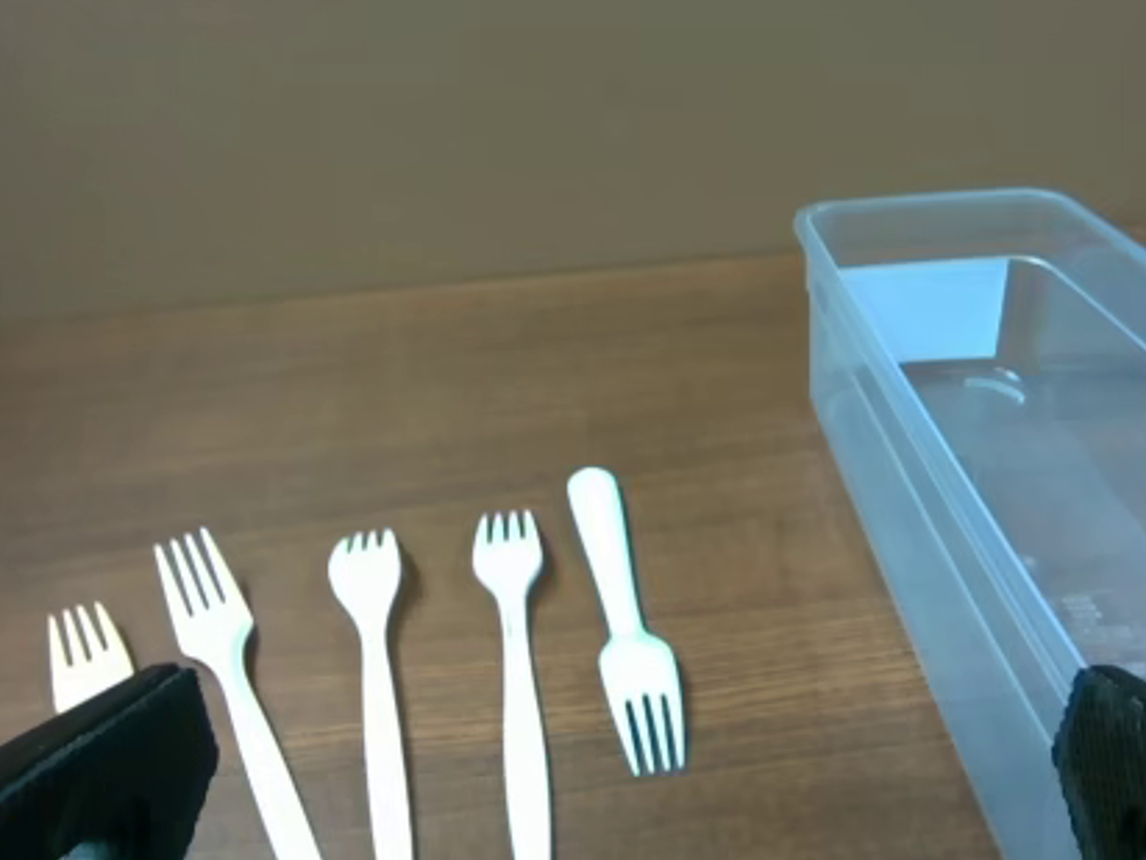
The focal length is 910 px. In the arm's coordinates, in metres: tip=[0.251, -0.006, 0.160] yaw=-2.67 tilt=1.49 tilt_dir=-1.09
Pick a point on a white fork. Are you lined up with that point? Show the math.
White fork: pixel (210, 613)
Going straight down, the gripper lands: below the picture
Error right in the picture ≈ -0.180 m
Error up in the picture ≈ 0.194 m
Picture right, in the arm's axes = (cos(yaw), sin(yaw)) = (cos(-2.67), sin(-2.67)) = (-0.891, -0.454)
Picture up, in the arm's axes = (-sin(yaw), cos(yaw)) = (0.454, -0.891)
Move = error right × picture right + error up × picture up = -0.180 × (-0.891, -0.454) + 0.194 × (0.454, -0.891) = (0.248, -0.091) m
Target = tip + move = (0.251, -0.006) + (0.248, -0.091) = (0.499, -0.097) m
Length of the move = √(0.248² + (-0.091)²) = 0.264 m
Lined up (within 0.02 m)? 0.264 ≥ 0.02, so no
